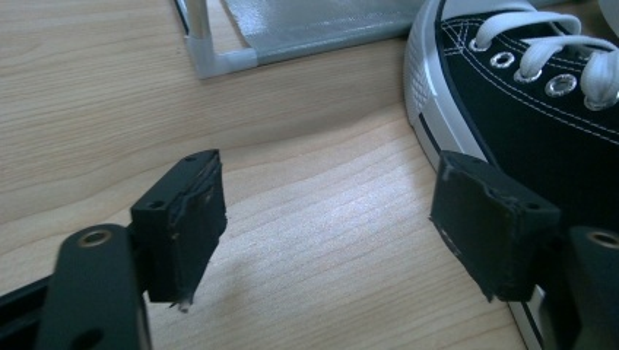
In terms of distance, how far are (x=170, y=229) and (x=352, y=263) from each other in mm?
87

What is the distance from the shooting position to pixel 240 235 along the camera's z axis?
13.7 cm

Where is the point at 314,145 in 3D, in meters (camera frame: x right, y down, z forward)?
(0.003, -0.015, 0.167)

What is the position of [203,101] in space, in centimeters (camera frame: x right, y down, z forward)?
(-5.7, -4.0, 17.4)

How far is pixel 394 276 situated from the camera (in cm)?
13.6

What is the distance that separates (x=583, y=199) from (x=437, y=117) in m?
0.069

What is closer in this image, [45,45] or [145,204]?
[145,204]

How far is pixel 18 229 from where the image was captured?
0.419ft

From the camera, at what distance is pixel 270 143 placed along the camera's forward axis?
164 mm

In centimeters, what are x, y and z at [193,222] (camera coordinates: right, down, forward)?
(-2.9, 1.2, 8.0)

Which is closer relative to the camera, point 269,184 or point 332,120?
point 269,184

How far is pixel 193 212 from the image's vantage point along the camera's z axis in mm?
80

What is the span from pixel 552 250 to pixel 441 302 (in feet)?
0.238

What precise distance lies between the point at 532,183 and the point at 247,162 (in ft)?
0.420

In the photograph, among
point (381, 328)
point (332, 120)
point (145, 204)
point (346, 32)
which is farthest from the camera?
point (346, 32)

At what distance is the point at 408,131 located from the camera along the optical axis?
0.588 ft

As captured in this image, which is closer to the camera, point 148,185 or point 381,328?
point 381,328

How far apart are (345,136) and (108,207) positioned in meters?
0.118

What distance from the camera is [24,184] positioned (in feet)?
0.452

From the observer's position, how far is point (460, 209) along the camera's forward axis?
0.090 meters

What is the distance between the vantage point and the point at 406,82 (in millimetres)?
187

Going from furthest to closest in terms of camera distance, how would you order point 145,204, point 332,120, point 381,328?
point 332,120 → point 381,328 → point 145,204

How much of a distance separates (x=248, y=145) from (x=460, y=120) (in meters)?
0.105
